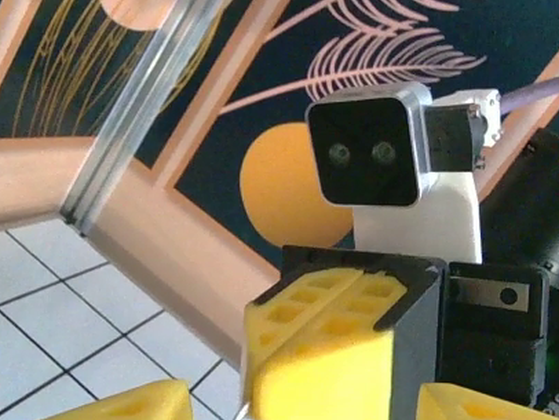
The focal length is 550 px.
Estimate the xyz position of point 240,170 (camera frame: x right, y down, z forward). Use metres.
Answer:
(-0.054, -0.055, 0.757)

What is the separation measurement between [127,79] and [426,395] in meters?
0.723

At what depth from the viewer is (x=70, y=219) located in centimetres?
81.3

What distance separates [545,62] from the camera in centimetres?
62.2

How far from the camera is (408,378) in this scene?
151 mm

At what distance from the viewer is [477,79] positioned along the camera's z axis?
0.648 metres

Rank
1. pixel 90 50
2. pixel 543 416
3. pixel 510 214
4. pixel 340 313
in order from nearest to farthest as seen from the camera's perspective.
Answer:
1. pixel 543 416
2. pixel 340 313
3. pixel 510 214
4. pixel 90 50

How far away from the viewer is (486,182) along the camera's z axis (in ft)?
2.177

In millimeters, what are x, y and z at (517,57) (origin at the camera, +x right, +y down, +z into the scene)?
(280, -180, 630)

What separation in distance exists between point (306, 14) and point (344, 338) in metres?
0.622

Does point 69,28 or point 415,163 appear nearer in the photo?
point 415,163

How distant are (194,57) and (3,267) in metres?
0.362

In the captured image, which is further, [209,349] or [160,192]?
[160,192]

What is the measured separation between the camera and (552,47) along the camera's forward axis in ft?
2.024

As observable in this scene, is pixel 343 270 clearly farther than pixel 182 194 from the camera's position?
No

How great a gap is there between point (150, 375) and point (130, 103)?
1.216 feet

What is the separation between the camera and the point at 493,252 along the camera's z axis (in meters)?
0.246

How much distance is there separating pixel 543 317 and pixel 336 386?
0.085m

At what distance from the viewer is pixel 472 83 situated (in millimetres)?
649

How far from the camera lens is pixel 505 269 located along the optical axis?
0.188 m

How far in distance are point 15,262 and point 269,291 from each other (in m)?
0.538

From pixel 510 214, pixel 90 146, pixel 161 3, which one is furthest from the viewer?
pixel 90 146

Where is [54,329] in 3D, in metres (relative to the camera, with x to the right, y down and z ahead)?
(-0.236, 0.126, 0.577)
